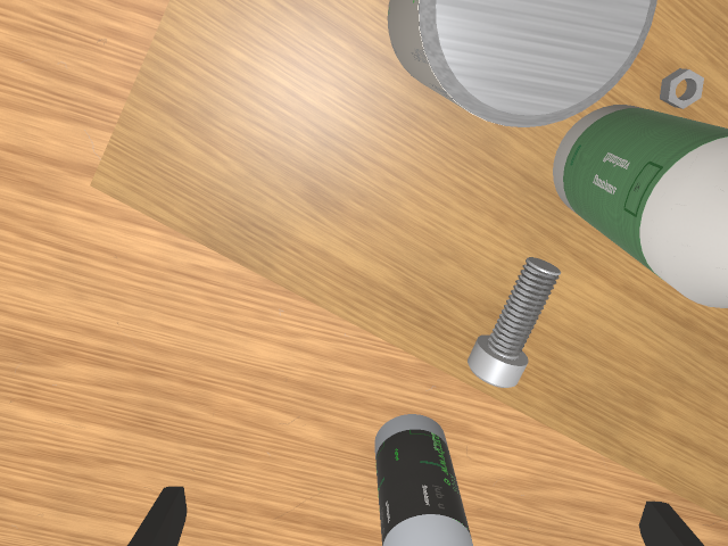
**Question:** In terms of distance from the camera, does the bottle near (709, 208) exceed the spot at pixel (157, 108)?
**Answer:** no

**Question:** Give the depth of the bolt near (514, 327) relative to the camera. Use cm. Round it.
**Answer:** 30 cm

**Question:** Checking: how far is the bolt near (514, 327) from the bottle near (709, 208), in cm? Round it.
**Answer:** 14 cm

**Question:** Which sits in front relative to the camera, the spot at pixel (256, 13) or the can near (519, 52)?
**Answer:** the can near (519, 52)

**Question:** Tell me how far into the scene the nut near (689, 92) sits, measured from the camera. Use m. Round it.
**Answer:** 0.27 m

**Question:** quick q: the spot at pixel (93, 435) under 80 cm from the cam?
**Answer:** yes

